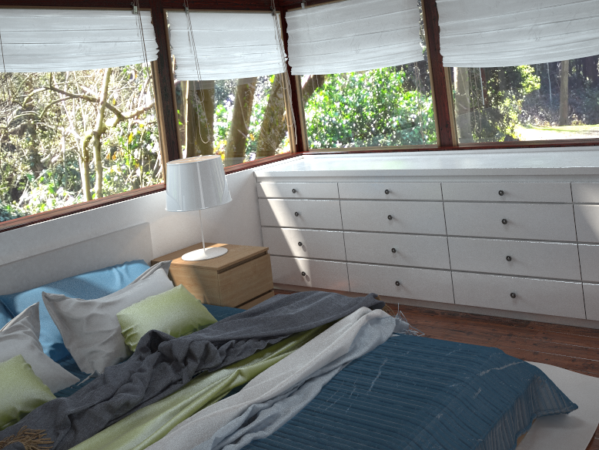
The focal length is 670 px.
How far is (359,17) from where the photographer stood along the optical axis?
485 cm

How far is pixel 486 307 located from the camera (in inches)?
163

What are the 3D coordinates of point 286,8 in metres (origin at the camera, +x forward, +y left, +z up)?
(5.37, 0.12, 1.78)

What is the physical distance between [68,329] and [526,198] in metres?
2.45

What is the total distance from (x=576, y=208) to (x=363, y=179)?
54.2 inches

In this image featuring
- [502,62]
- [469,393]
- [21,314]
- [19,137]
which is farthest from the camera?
[502,62]

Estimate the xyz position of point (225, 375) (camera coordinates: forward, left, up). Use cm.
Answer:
(291, 29, -59)

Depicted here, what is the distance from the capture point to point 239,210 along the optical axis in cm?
494

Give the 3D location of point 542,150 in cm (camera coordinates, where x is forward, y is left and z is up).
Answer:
(421, -155, 46)

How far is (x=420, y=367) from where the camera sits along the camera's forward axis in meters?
2.87

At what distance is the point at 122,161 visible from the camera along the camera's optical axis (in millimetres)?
4324

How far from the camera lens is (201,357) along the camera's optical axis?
2.92m

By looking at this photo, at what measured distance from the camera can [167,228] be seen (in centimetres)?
446

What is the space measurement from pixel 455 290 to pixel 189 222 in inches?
69.5

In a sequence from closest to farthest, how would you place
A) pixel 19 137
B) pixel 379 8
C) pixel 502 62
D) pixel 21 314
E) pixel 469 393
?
pixel 469 393, pixel 21 314, pixel 19 137, pixel 502 62, pixel 379 8

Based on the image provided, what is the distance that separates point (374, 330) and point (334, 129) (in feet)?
8.26

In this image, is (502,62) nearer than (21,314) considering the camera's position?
No

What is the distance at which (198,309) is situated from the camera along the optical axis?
3.58 meters

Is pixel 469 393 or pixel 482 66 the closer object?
pixel 469 393

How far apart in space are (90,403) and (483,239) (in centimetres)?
232

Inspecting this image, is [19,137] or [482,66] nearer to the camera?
[19,137]

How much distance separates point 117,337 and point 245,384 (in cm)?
77

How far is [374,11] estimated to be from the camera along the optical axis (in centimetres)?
477
